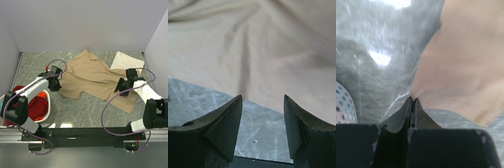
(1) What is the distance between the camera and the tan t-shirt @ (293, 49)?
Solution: ~7 inches
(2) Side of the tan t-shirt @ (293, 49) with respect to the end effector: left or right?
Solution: Right
